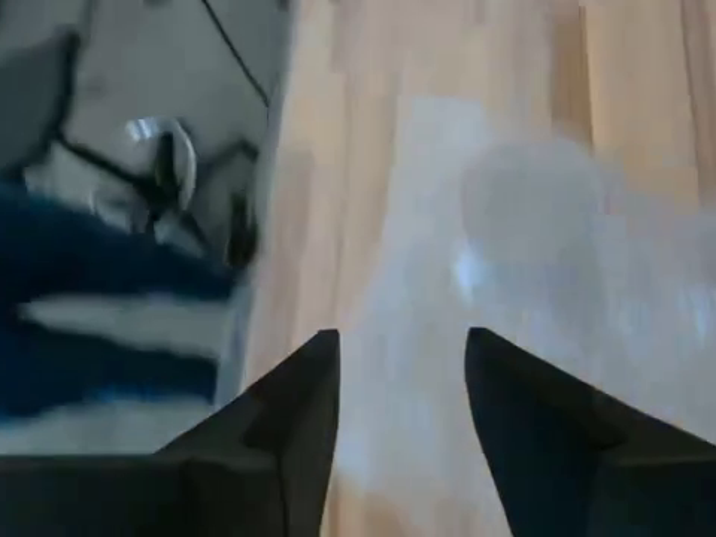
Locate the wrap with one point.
(603, 284)
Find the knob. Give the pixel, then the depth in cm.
Not visible
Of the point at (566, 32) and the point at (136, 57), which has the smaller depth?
point at (566, 32)
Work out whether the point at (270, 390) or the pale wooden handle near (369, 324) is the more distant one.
Pale wooden handle not found
